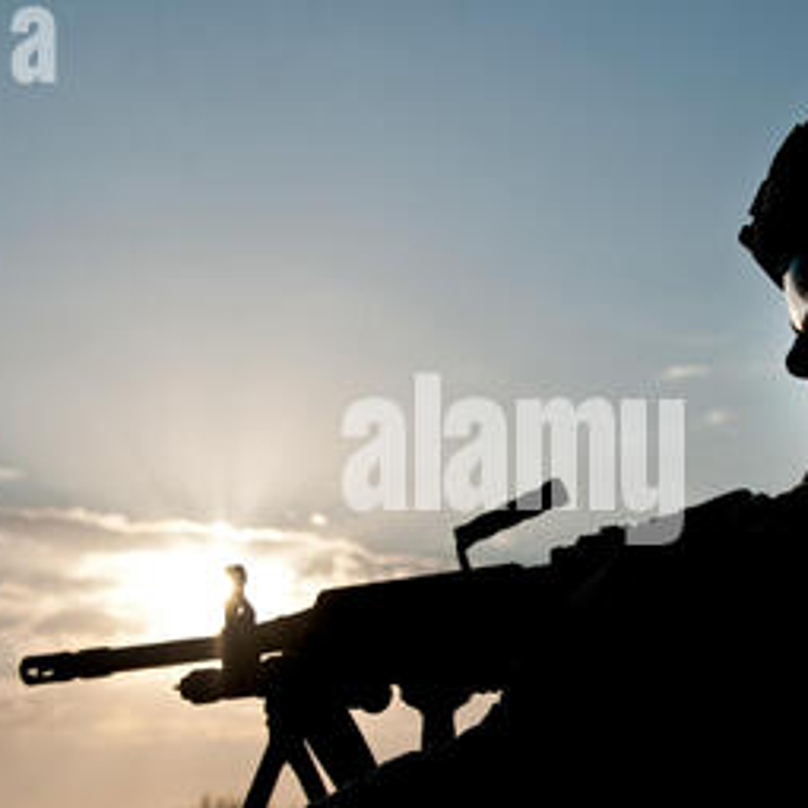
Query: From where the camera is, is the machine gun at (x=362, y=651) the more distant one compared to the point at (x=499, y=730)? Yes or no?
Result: Yes.
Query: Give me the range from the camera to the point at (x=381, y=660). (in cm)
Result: ~126.6 centimeters.
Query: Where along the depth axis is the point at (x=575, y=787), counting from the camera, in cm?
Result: ~45.0 centimeters.
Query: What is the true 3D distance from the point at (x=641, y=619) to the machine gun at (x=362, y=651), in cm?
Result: ~83.6 centimeters.
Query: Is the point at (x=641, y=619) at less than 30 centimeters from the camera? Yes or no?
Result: No.
